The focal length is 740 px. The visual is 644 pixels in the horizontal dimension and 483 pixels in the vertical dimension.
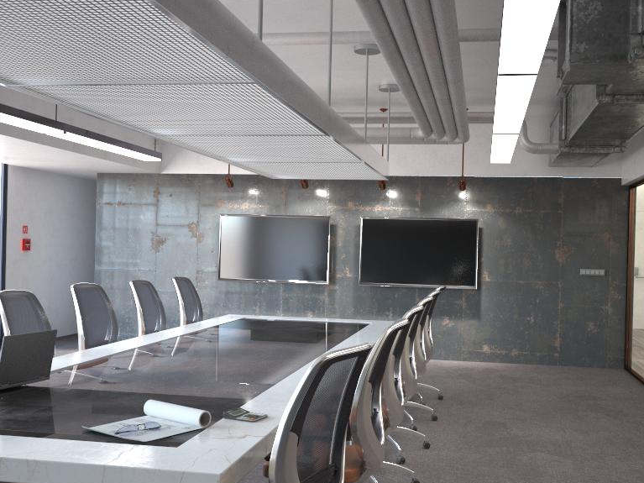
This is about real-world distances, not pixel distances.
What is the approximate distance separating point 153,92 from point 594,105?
3545 mm

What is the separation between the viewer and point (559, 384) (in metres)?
8.46

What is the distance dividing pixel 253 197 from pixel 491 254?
3.47 meters

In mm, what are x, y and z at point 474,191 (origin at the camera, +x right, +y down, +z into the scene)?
(2096, -691, 10121)

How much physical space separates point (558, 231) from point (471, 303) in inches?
60.0

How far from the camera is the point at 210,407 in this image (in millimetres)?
3506

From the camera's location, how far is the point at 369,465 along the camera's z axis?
3.61m

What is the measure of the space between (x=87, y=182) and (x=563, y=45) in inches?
374

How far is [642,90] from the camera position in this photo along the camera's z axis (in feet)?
16.9

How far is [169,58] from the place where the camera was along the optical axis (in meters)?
3.29

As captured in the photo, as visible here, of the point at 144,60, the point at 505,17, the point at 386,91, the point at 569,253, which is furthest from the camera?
the point at 569,253

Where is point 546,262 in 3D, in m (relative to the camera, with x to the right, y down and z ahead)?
(3.03, 0.28, 9.90)

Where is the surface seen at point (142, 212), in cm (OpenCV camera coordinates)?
(-264, -43, 1114)

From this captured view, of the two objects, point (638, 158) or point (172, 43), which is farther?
point (638, 158)

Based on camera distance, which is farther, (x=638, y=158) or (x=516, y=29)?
(x=638, y=158)

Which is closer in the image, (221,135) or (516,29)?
(516,29)

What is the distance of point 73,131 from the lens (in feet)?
22.3

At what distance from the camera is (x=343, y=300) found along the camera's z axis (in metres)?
10.5

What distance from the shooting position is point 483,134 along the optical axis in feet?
33.2

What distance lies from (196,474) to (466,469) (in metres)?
3.05

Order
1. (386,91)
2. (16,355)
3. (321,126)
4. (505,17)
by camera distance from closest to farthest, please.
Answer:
(505,17) < (16,355) < (321,126) < (386,91)

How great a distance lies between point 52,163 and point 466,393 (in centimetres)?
621

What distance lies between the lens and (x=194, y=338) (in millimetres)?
6125
